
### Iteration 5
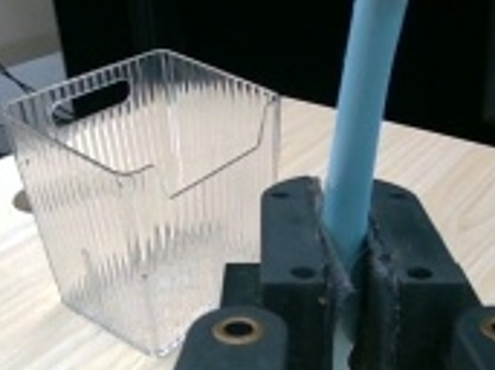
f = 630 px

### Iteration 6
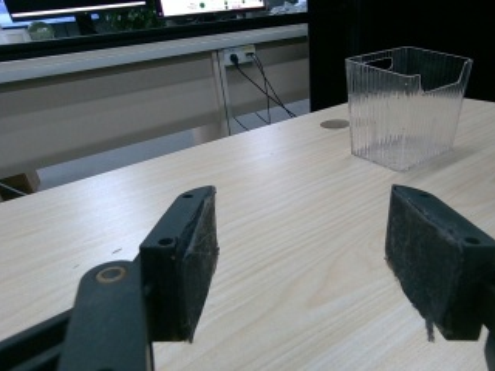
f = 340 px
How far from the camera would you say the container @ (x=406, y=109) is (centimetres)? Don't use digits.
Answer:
Thirty-two centimetres.
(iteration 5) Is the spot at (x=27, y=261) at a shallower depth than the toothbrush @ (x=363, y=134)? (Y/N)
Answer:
N.
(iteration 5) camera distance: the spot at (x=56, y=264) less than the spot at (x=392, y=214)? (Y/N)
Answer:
N.
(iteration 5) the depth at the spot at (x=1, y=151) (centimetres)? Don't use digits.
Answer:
One hundred ninety-three centimetres.
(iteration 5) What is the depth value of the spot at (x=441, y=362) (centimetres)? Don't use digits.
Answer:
Eight centimetres.
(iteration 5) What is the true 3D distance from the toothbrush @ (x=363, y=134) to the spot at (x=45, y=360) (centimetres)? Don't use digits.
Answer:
Twenty-seven centimetres.
